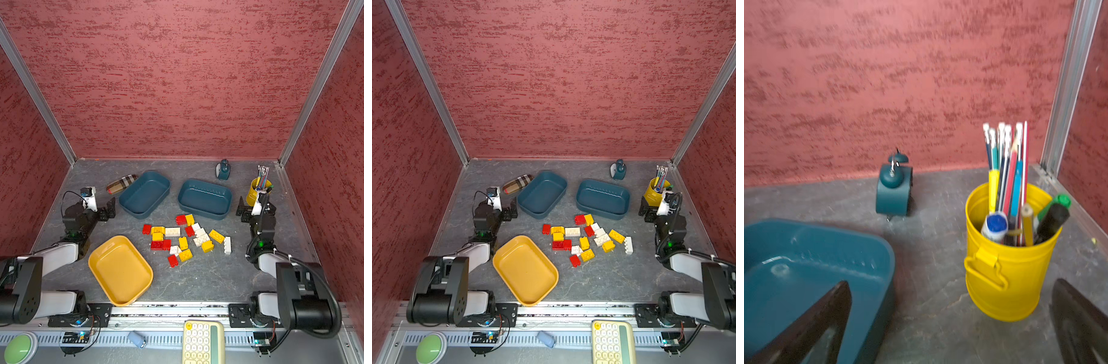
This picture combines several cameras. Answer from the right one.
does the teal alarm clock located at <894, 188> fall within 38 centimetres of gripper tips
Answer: yes
